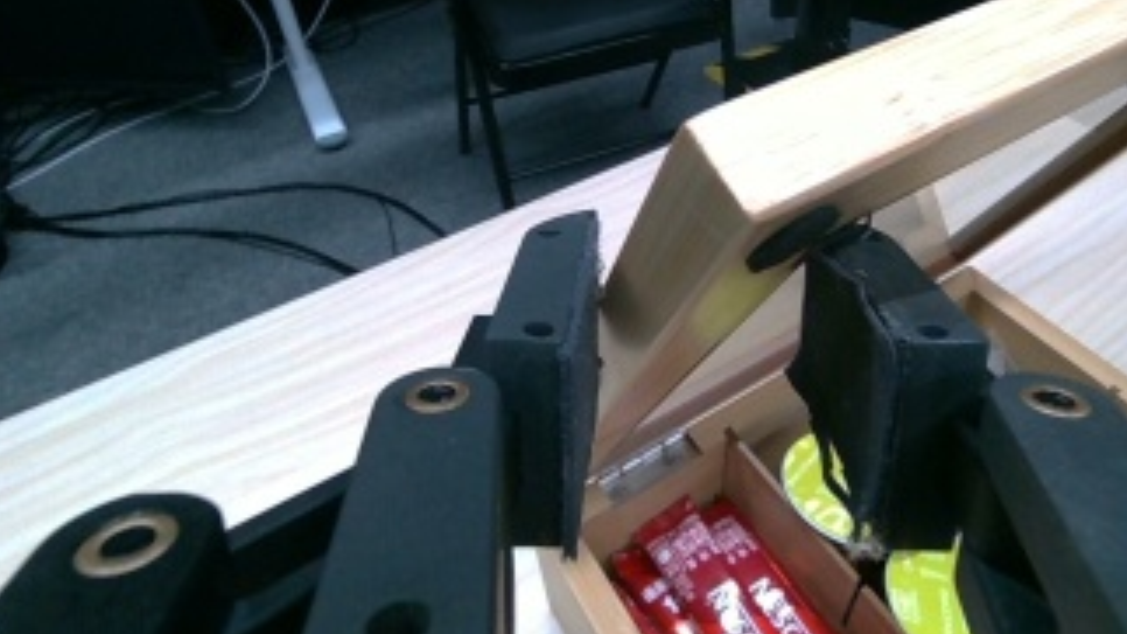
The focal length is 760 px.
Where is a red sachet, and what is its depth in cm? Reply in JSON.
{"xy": [673, 537], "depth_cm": 28.0}
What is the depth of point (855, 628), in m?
0.253
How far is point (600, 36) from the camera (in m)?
1.168
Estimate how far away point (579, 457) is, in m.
0.081
